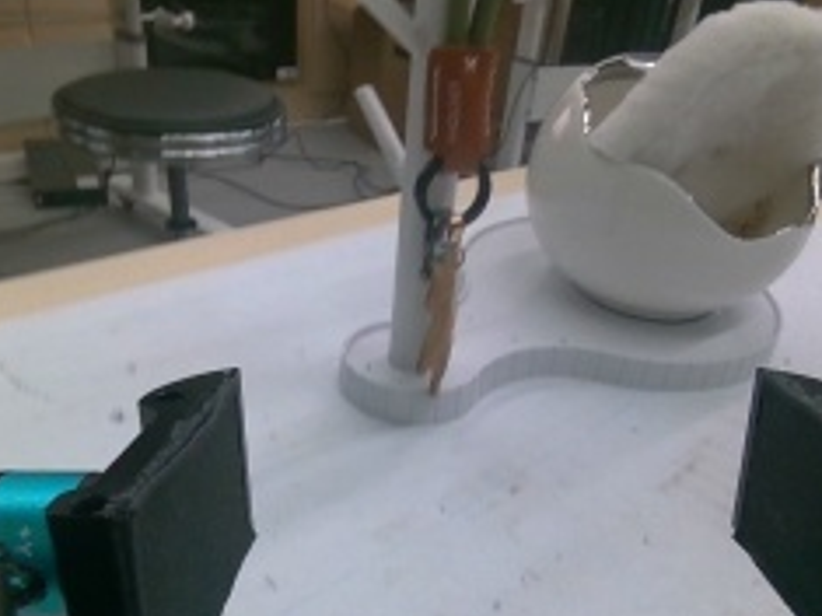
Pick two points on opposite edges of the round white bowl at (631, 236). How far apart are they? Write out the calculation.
Physical span: about 12.1 cm
Edge pixels: (543, 132), (774, 278)
Span in pixels = sqrt((774 - 543)^2 + (278 - 132)^2) = 273 px
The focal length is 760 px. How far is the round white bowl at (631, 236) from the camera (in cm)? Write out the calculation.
Depth = focal length * physical span / span in pixels = 760 * 12.1 / 273 = 33.7 cm
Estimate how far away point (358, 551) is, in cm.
23.9
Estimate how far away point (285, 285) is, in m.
0.387
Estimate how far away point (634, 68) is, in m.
0.349
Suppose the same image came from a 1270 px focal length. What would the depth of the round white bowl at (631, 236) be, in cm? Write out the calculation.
Depth = focal length * physical span / span in pixels = 1270 * 12.1 / 273 = 56.3 cm
